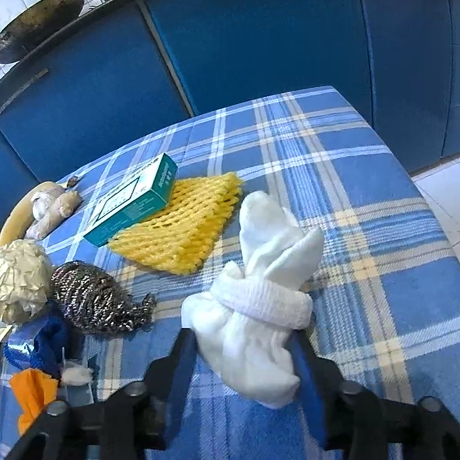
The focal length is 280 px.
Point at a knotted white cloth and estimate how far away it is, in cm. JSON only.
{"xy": [243, 322], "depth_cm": 10.7}
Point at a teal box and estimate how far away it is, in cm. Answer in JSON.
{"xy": [143, 192], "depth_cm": 18.0}
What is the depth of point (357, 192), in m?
0.17
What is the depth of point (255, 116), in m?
0.28
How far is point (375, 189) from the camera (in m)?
0.17
